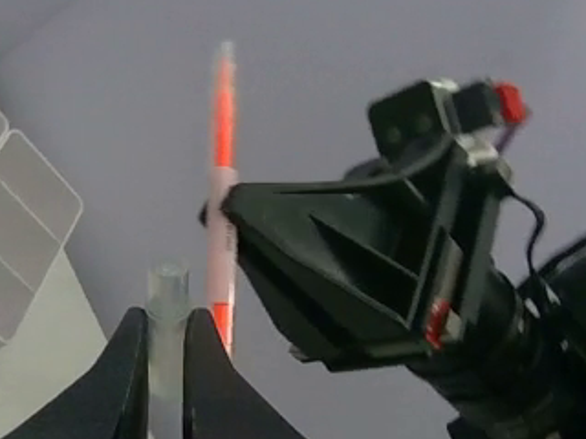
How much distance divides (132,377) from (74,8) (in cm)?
93.8

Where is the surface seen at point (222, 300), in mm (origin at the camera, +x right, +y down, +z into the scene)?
(-23, 26, 225)

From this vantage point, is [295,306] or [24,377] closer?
[295,306]

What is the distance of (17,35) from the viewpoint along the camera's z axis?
0.938 m

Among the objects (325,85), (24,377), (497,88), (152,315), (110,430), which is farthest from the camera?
(325,85)

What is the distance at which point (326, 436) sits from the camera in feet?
2.617

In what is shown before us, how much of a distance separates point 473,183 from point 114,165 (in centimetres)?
67.6

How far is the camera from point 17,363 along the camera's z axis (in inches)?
24.24

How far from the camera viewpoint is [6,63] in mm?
962

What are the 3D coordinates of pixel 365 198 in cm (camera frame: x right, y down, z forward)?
(2.6, -0.8, 27.5)

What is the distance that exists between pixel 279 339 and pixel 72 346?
0.238 meters

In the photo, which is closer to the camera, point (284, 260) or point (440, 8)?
point (284, 260)

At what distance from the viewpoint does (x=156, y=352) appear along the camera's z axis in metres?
0.140

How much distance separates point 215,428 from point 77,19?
37.39 inches

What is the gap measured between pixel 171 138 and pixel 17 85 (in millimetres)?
252

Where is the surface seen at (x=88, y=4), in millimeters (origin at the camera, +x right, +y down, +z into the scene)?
(-275, -289, 942)

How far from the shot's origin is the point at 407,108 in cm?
34.4

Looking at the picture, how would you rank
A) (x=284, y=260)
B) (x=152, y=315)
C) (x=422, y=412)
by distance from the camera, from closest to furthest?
1. (x=152, y=315)
2. (x=284, y=260)
3. (x=422, y=412)

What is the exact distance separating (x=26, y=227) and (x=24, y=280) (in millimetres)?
50

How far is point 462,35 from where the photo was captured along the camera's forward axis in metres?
0.816

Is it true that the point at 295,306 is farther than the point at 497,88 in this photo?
No

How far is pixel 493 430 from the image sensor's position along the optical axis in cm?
33.9

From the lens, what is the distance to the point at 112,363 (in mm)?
110
